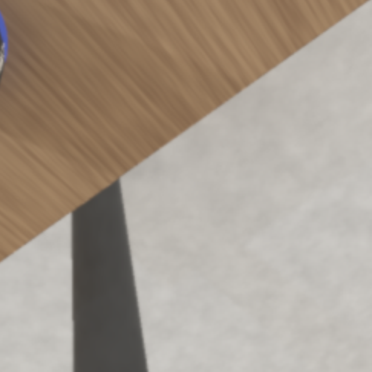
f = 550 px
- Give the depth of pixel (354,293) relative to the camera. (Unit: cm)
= 143.2
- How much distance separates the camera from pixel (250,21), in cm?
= 25.0
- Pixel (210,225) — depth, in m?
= 1.221
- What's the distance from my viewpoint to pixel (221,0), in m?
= 0.242
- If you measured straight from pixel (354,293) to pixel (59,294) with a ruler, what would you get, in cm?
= 73.5
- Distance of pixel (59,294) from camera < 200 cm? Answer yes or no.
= Yes.
